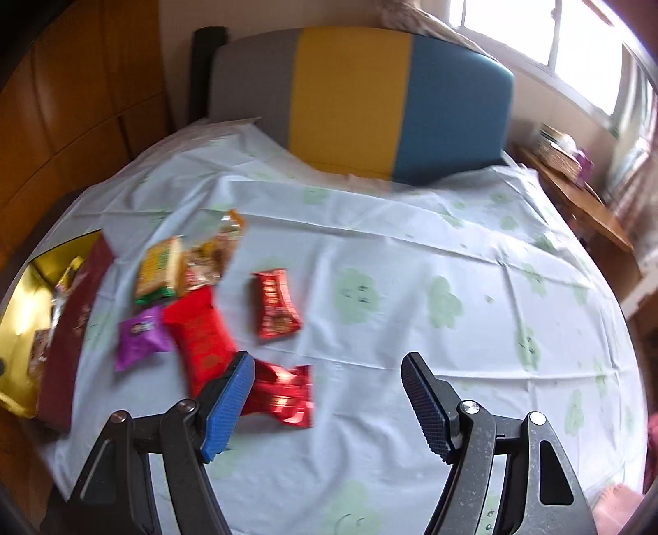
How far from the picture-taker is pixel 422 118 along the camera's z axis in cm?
63.1

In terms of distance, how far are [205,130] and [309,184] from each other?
42.2cm

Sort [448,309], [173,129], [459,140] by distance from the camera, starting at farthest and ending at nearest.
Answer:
[173,129], [459,140], [448,309]

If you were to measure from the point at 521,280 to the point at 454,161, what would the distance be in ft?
1.949

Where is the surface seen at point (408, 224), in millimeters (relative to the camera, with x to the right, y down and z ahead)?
(112, -87, 330)

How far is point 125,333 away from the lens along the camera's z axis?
7.01 inches

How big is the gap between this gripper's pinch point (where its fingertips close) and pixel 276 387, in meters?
0.071

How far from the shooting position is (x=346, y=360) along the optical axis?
216 mm

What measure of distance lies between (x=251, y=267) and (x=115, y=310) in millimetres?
185

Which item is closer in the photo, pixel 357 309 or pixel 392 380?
pixel 392 380

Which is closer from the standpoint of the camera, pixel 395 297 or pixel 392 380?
pixel 392 380

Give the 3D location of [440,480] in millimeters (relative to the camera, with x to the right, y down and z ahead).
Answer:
(93, 158, 146)

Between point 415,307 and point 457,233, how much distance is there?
0.521 ft

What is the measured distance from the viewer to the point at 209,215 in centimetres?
31.6

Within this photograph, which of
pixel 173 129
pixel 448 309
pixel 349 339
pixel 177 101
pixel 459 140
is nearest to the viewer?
pixel 349 339

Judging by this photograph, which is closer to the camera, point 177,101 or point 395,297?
point 395,297

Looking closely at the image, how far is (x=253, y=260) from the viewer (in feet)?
0.915

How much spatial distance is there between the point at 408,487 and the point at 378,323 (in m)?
0.155

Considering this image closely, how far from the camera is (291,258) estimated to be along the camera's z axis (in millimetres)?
284

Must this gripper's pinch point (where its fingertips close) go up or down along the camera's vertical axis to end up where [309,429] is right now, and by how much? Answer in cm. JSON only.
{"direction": "down", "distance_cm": 7.5}

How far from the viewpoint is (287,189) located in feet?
1.212

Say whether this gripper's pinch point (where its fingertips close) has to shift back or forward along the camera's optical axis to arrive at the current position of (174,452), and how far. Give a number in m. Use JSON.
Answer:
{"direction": "back", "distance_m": 0.082}

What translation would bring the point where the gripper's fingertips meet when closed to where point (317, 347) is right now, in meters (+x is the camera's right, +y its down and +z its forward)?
(-0.010, 0.016, 0.093)

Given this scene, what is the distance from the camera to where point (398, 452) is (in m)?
0.165

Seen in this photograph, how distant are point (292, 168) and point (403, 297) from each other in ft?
1.931

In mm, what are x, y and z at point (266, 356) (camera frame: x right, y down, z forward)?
(-53, 60, 213)

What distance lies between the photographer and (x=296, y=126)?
746 mm
